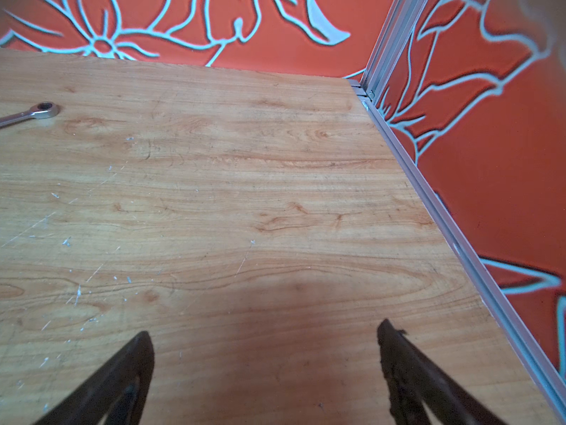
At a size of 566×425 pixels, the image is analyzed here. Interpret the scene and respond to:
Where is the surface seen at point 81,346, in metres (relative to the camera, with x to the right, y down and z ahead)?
(-0.123, 0.076, 0.137)

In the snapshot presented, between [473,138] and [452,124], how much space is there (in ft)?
0.113

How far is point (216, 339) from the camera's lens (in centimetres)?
15.5

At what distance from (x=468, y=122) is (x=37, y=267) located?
0.440 m

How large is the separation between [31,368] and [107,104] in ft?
0.848

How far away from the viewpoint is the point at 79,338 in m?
0.139

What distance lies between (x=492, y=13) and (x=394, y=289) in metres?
0.303

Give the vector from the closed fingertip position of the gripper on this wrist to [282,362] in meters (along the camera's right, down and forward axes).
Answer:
(0.005, 0.042, 0.060)

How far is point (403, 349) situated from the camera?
87mm

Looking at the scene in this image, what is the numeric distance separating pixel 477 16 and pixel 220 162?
336 millimetres

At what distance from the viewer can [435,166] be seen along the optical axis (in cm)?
34.2

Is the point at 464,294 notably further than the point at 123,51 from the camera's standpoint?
No

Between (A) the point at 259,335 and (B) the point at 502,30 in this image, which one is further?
(B) the point at 502,30

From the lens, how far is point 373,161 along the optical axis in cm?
30.3

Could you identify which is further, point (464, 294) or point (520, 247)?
point (520, 247)

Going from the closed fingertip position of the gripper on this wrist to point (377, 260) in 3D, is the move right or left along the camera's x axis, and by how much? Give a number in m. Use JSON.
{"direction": "right", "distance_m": 0.089}

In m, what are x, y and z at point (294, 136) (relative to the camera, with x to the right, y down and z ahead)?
(0.014, -0.090, 0.302)

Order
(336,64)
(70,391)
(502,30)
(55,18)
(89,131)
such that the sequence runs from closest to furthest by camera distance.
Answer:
1. (70,391)
2. (89,131)
3. (502,30)
4. (55,18)
5. (336,64)

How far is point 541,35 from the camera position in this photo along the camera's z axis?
234 mm

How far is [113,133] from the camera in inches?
9.57

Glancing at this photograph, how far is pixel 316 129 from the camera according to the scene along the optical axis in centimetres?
32.1

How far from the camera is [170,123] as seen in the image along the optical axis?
27.1 centimetres

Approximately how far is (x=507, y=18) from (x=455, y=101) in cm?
7.9

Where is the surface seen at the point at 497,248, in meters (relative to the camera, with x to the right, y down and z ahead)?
(0.228, 0.035, 0.272)

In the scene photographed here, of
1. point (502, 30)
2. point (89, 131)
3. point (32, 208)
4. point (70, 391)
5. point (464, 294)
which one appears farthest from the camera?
point (502, 30)

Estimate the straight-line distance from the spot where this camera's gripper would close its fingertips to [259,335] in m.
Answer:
0.073

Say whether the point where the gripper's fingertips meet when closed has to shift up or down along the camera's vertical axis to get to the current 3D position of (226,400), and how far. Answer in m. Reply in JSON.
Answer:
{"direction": "down", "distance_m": 0.054}
